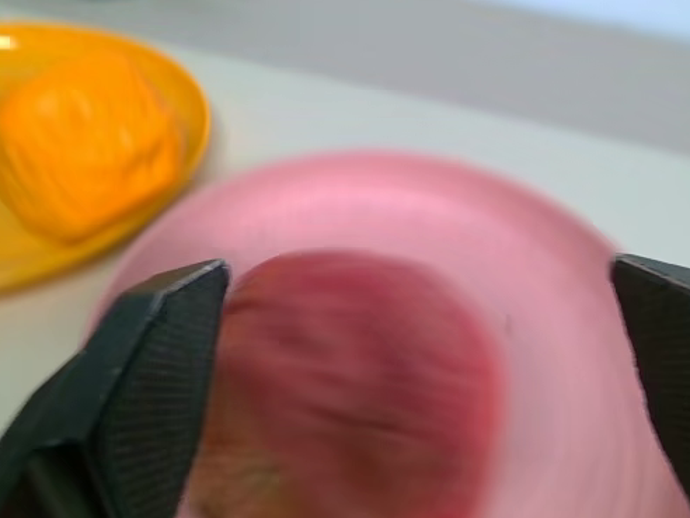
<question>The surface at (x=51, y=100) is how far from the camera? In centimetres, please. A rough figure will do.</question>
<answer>21 centimetres.</answer>
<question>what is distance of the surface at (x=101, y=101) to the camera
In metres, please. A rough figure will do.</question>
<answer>0.22 metres.</answer>
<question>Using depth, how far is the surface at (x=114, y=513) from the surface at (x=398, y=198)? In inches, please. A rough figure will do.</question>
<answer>8 inches.</answer>
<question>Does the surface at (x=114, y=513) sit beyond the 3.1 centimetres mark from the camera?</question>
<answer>Yep.</answer>
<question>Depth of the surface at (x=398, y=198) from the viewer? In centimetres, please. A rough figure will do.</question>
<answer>25 centimetres.</answer>
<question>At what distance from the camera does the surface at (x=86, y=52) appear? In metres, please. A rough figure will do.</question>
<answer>0.34 metres.</answer>
